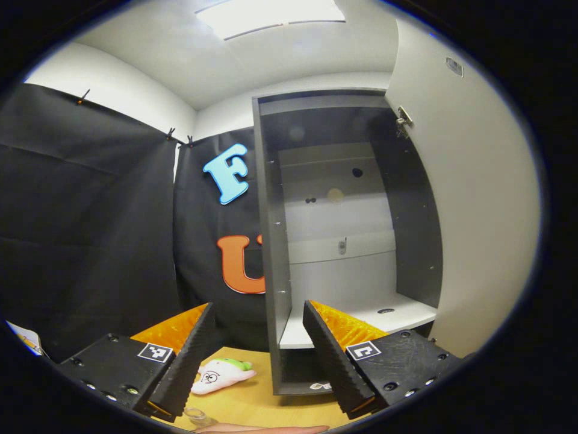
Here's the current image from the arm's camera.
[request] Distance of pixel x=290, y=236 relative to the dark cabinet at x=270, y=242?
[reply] 26.6 centimeters.
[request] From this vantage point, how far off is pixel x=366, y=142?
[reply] 58.7 centimeters.
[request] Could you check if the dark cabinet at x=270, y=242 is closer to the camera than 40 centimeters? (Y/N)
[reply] Y.
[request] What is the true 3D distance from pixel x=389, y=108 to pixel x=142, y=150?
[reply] 101.4 centimeters.
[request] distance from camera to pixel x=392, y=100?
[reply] 32.9 centimeters.
